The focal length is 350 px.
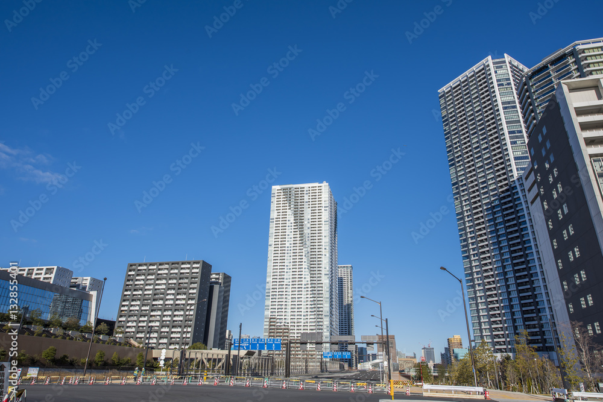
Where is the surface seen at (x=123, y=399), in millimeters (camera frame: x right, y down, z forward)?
(-10265, 11503, 20188)

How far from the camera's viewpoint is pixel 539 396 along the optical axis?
3525 cm

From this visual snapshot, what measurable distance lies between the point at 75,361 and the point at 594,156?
82099mm

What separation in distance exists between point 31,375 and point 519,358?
5948 cm

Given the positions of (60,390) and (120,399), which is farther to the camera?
(60,390)

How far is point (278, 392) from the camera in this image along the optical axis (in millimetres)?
30141

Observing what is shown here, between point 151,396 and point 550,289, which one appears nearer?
point 151,396

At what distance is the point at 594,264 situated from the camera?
47875mm

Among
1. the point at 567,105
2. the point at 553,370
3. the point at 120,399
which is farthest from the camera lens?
the point at 567,105

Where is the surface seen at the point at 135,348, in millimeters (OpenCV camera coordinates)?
(-34160, 30378, 71812)

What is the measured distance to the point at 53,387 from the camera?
29.3 metres

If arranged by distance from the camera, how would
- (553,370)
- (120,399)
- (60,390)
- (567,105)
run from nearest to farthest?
(120,399), (60,390), (553,370), (567,105)

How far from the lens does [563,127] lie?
180 ft

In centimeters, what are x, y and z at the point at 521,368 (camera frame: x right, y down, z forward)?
(3055, 2324, 4841)

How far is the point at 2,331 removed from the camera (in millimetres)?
46906

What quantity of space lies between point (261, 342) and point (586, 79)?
247 ft

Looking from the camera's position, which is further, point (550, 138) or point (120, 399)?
point (550, 138)

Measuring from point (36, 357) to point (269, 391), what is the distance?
35.0 meters

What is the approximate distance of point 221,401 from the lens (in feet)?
67.7

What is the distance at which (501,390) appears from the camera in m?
51.4

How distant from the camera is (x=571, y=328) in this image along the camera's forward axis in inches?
2024

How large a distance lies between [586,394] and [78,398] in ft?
109

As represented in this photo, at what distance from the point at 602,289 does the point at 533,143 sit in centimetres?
3111
